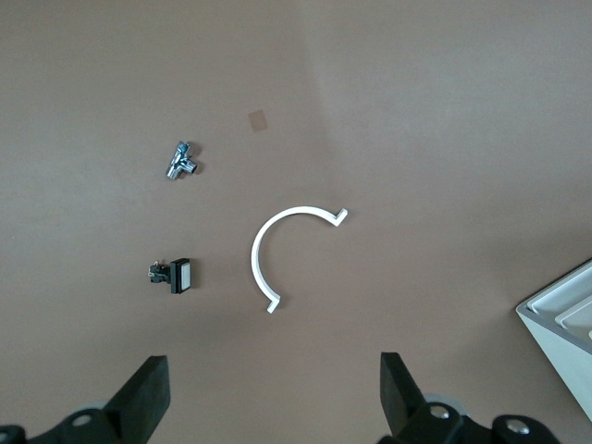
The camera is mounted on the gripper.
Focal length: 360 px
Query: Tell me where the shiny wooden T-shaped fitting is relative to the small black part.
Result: The T-shaped fitting looks like metal, not wood, and it is above the small black part in the picture.
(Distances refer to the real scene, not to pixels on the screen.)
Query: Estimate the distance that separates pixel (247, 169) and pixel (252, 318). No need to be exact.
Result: About 24 cm.
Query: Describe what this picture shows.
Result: A white C-shaped piece, a shiny metal T-shaped fitting and a small black part with a pale face lie on a plain brownish-grey surface, with black gripper parts along the bottom edge and part of a pale tray-like object at the right.
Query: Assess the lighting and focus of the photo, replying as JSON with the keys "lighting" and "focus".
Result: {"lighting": "soft and fairly even, with faint shadows", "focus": "mostly sharp"}
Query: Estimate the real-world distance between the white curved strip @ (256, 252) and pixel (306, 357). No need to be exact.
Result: Straight line: 20 cm.
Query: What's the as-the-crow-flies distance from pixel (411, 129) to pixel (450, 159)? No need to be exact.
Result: 8 cm
